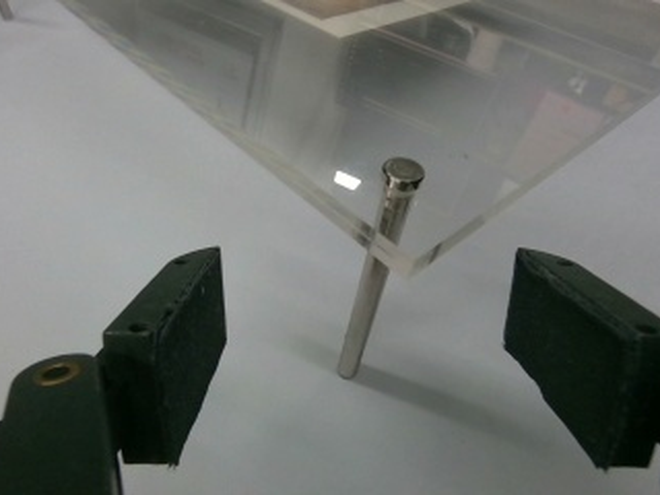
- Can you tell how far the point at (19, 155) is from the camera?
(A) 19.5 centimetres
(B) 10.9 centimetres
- A
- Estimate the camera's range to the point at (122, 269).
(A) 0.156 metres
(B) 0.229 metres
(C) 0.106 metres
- A
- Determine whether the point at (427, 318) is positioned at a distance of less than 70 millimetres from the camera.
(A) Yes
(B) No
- B
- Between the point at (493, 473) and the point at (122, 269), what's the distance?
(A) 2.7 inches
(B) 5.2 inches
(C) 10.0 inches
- B
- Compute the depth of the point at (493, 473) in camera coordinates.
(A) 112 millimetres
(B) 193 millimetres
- A
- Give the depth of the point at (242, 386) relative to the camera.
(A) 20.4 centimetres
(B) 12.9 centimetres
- B
